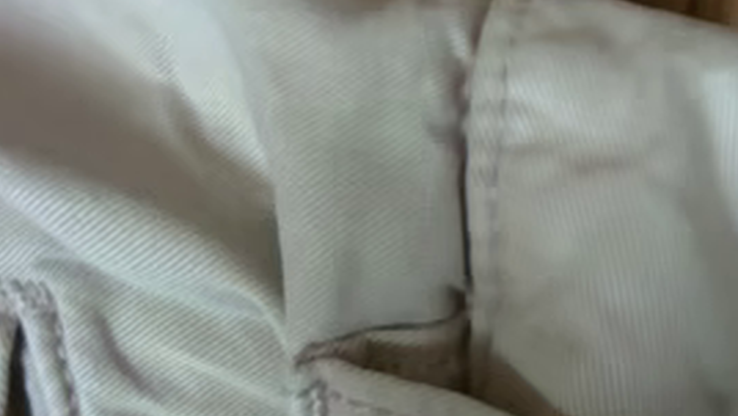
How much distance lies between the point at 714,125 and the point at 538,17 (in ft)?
0.073

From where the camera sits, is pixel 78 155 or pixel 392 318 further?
pixel 78 155

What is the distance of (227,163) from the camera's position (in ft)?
0.392

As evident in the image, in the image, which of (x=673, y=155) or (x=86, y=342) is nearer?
(x=673, y=155)

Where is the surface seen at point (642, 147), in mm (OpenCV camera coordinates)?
(29, -6, 92)

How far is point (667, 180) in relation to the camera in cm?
9.1

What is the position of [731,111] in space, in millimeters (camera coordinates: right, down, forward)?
(38, -10, 91)

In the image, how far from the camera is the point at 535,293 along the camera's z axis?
92 millimetres

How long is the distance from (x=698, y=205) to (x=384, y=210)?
0.113 ft

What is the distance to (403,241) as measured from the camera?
10.1cm

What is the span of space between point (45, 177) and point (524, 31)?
0.066 meters

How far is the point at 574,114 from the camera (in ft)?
0.308

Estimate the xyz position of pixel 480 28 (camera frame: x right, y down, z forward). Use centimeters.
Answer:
(1.3, -2.0, 10.0)

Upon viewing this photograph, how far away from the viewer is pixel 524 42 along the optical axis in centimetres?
9.6

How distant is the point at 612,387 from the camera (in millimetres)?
87

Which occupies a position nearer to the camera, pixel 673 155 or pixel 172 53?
pixel 673 155

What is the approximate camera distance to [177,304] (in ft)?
0.406

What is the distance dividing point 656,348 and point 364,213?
3.6cm

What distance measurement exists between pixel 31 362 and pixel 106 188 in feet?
0.089

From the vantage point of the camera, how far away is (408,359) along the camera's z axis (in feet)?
0.326

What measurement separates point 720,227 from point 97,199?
7.8 centimetres
